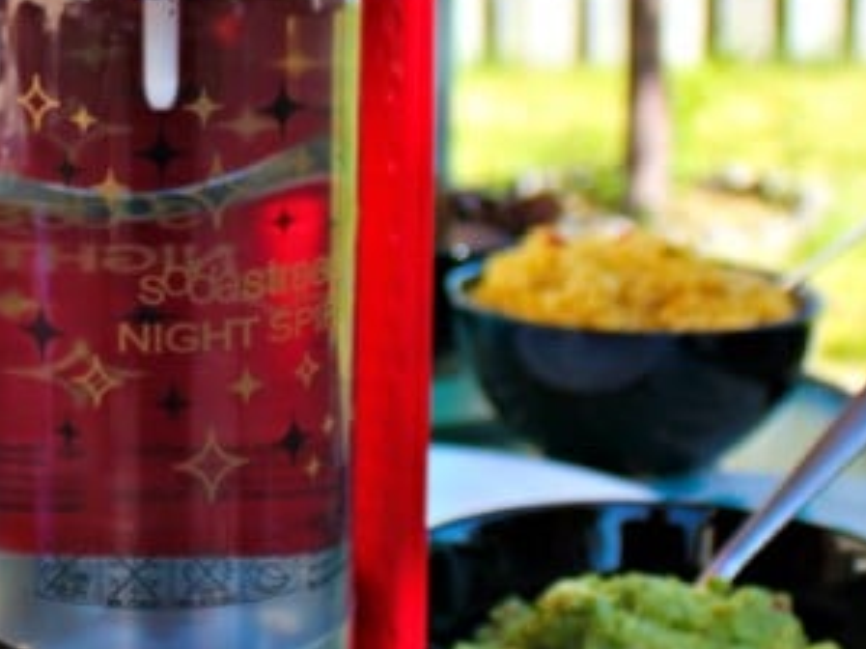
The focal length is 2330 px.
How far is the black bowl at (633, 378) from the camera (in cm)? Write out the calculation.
Edge pixels: (452, 319), (812, 343)
Actual size ≈ 19.5 cm
Apparent size = sqrt((812 - 452)^2 + (343 - 319)^2) = 361 px
Depth = focal length * actual size / apparent size = 2330 * 19.5 / 361 = 125.9 cm
